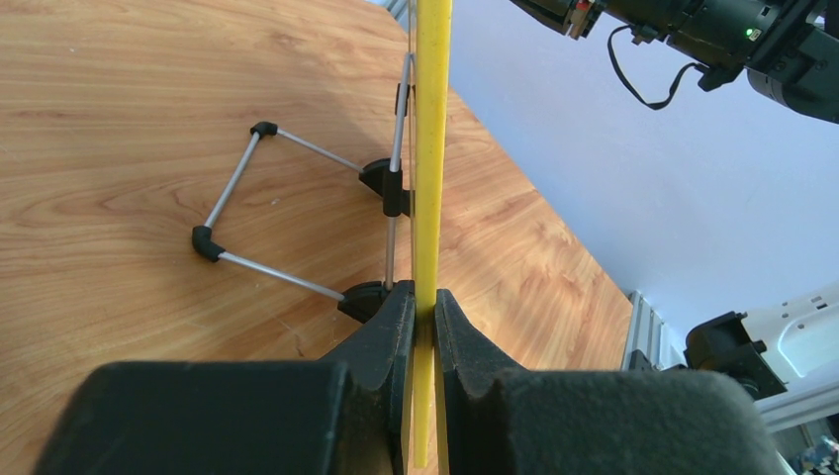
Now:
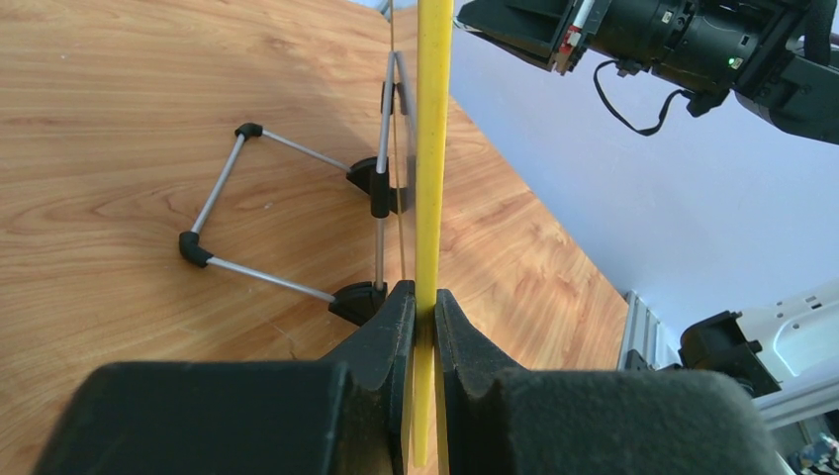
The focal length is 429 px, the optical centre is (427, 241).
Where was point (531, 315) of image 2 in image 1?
[536, 314]
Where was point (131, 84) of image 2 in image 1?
[139, 78]
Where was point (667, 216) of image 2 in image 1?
[672, 216]
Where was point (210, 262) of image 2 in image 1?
[221, 257]
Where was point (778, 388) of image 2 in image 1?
[783, 389]
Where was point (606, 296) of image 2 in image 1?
[611, 296]
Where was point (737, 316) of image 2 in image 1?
[742, 316]
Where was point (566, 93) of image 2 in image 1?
[572, 92]
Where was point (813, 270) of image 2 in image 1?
[820, 272]
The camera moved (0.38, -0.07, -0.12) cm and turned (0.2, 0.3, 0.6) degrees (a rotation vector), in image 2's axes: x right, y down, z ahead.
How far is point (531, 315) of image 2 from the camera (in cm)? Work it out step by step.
In image 1: (536, 314)
Lens distortion: small
Without the rotation = (536, 314) rotated by (-0.2, -0.3, -0.6) degrees = (534, 314)
Parallax in x = 534 - 531 = 3 px, too small to triangulate
Depth ≈ 48.6 cm
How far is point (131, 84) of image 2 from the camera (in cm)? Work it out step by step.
In image 1: (139, 78)
Lens distortion: small
Without the rotation = (139, 78) rotated by (-0.2, -0.3, -0.6) degrees = (134, 82)
Parallax in x = 134 - 131 = 3 px, too small to triangulate
Depth ≈ 30.8 cm
